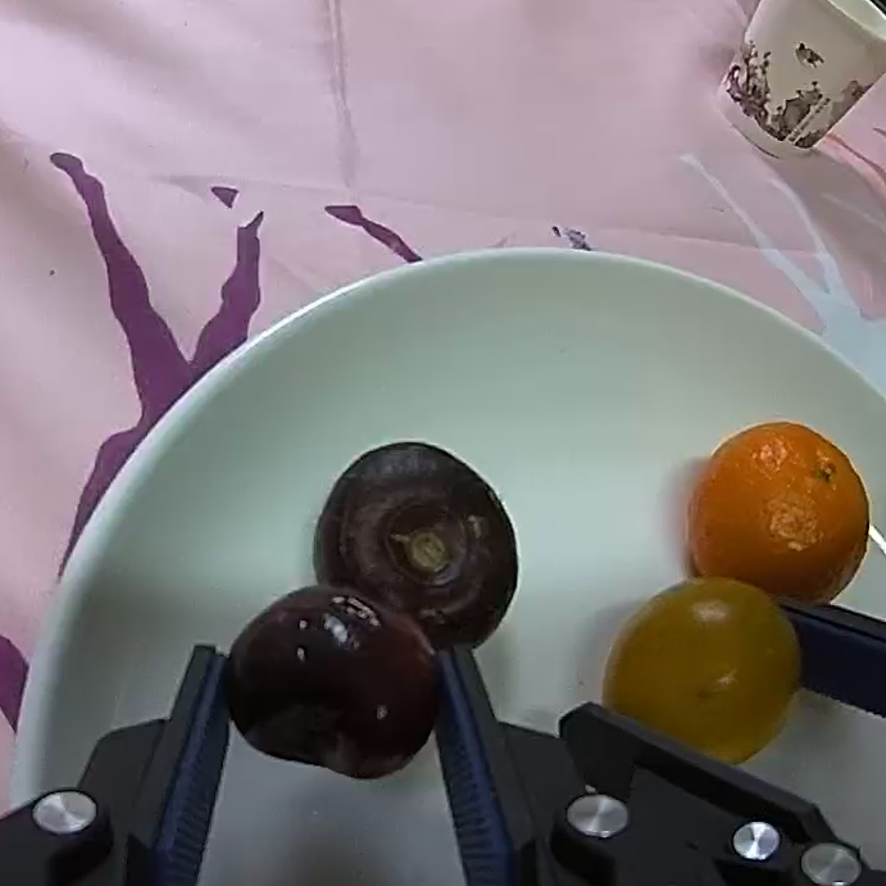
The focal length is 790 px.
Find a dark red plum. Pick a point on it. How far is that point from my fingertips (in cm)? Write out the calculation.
Where the fingertips would meet: at (325, 671), depth ≈ 13.1 cm
Dark red plum: at (335, 699), depth ≈ 10.9 cm
Ahead = object depth - fingertip depth = 10.9 - 13.1 = -2.2 cm
Right of the fingertips ≈ 0.1 cm
Down from the fingertips ≈ -0.2 cm
Total distance = √(ahead² + right² + down²) = √((-2.2)² + 0.1² + (-0.2)²) = 2.2 cm
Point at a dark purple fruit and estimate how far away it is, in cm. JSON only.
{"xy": [418, 539], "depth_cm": 14.7}
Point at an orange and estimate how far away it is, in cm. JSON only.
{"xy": [777, 519], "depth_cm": 15.2}
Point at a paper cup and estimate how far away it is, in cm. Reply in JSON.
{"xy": [809, 58], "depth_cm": 25.3}
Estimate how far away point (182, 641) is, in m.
0.141
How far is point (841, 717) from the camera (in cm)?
16.5
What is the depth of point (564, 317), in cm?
18.6
